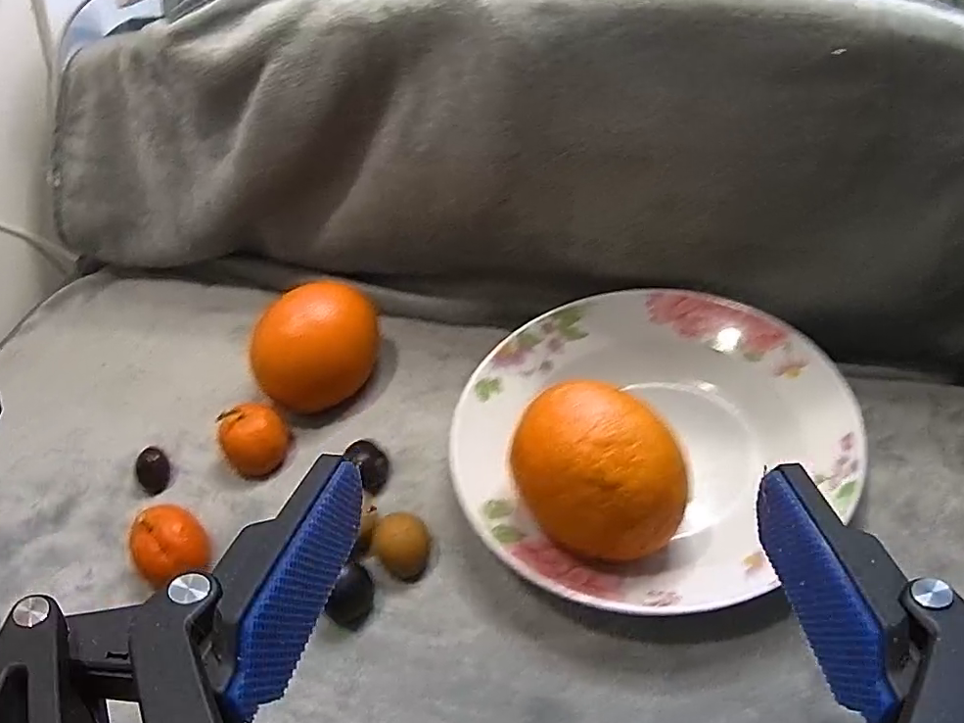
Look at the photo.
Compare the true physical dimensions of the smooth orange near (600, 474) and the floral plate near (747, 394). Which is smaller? the smooth orange
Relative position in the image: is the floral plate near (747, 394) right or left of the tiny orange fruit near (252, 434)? right
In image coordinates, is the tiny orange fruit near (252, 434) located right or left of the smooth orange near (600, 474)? left
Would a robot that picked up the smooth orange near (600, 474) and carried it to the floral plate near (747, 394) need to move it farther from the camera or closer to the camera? farther
